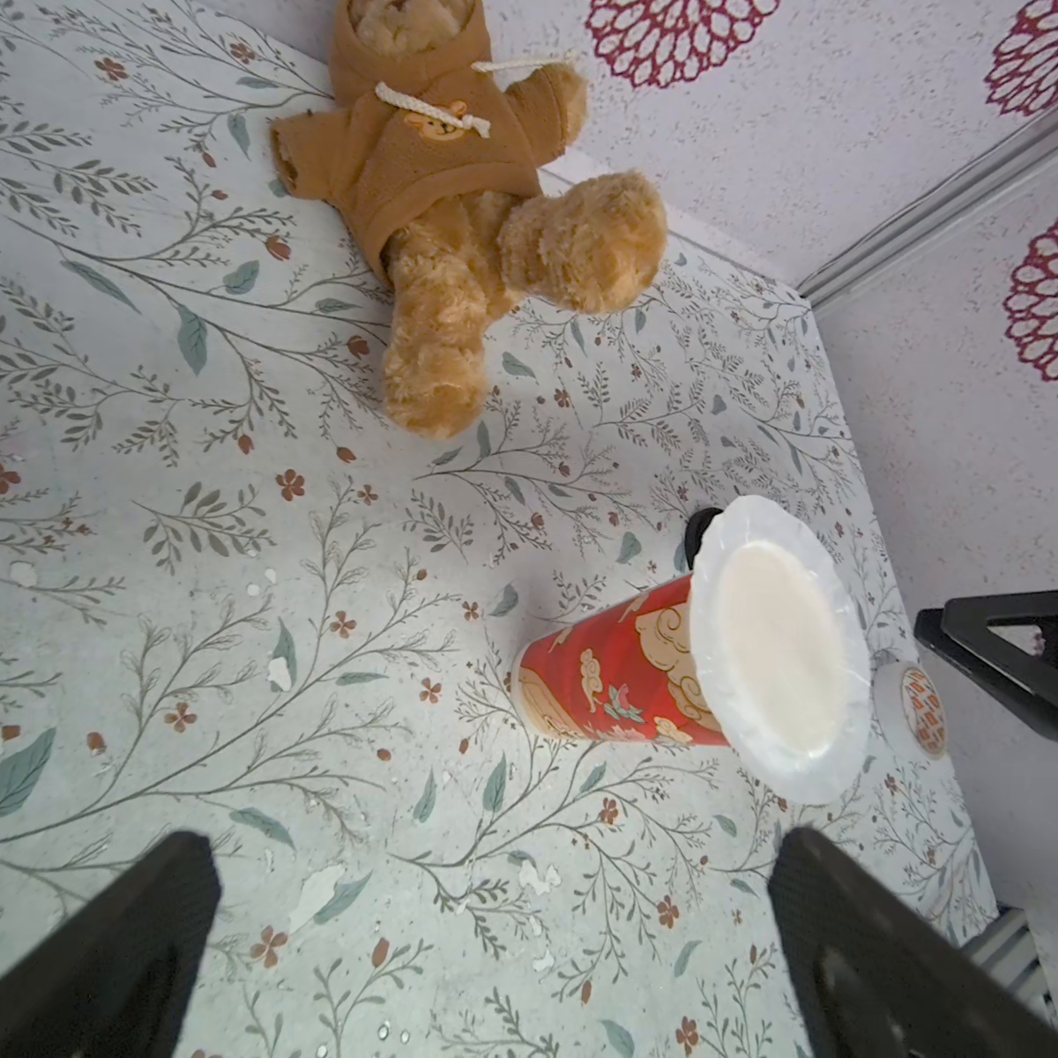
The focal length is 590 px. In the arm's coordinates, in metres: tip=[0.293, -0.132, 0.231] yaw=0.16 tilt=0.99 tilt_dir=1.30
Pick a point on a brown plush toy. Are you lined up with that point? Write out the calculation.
Brown plush toy: pixel (428, 156)
Where the gripper would land if lowered straight down: (240, 811)
Error right in the picture ≈ 0.037 m
Error up in the picture ≈ 0.337 m
Picture right, in the arm's axes = (cos(yaw), sin(yaw)) = (cos(0.16), sin(0.16)) = (0.987, 0.159)
Picture up, in the arm's axes = (-sin(yaw), cos(yaw)) = (-0.159, 0.987)
Move = error right · picture right + error up · picture up = 0.037 · (0.987, 0.159) + 0.337 · (-0.159, 0.987) = (-0.017, 0.339) m
Goal = tip + move = (0.293, -0.132) + (-0.017, 0.339) = (0.276, 0.207) m
Length of the move = √((-0.017)² + 0.339²) = 0.339 m
Lined up (within 0.02 m)? 0.339 ≥ 0.02, so no
